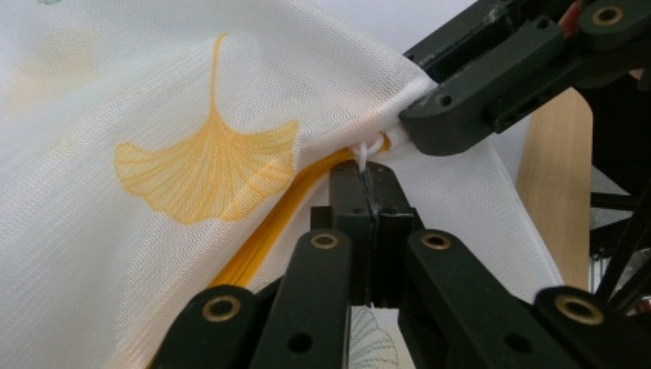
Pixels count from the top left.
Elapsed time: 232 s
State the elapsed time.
232 s
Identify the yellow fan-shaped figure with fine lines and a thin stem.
It is a ginkgo leaf design printed on the fabric.
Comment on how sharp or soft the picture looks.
The picture looks slightly soft and grainy, though the main shapes are clear.
For this image, determine the depth of the spot at (555, 156). (in centimeters) Just the number.
25.9
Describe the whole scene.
Black robotic gripper fingers reach in from the bottom, pinching a small white loop or cord on a piece of white fabric. Another black gripper comes in from the upper right and holds the fabric too. The fabric has leaf prints and an orange-yellow strip, and a light wooden surface shows at the right.
In this picture, how far from the camera is the spot at (352, 228)? (in centimeters) Just the number.
7.9
For this image, determine the depth of the point at (267, 231). (in centimeters) Just the number.
10.4
